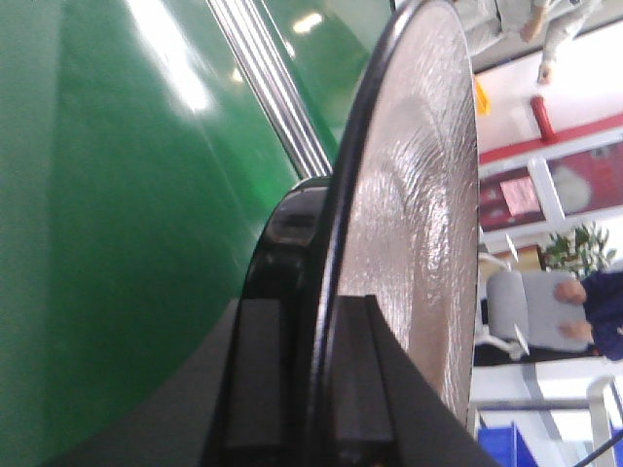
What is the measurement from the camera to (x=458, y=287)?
248 millimetres

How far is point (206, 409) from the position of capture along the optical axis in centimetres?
7.1

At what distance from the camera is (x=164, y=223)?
34.5 cm

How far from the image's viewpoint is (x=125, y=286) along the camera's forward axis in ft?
0.986

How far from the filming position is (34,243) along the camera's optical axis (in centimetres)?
25.7

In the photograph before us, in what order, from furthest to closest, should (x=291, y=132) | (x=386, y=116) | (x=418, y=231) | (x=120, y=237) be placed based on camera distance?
(x=291, y=132) → (x=120, y=237) → (x=418, y=231) → (x=386, y=116)

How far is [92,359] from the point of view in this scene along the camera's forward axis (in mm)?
269

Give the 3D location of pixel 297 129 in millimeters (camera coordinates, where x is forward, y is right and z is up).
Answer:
(587, -3, 101)

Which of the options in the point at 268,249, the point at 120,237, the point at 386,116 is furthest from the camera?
the point at 120,237

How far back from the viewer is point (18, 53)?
0.910ft

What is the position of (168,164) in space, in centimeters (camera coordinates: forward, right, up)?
(36.8, -10.0, 3.7)

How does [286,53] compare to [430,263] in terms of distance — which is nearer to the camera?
[430,263]

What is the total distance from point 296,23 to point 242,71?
173 mm

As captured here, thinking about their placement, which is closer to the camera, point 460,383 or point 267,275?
point 267,275

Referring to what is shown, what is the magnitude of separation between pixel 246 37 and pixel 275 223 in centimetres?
45.8

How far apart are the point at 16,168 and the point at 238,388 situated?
0.232 meters

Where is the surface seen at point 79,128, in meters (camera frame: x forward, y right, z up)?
(0.304, -0.139, 0.053)

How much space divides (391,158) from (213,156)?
0.888 ft

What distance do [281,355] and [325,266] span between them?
0.019m

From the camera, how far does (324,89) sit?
0.676m

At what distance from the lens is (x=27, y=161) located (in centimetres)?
26.7

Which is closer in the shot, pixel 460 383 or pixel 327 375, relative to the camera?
pixel 327 375
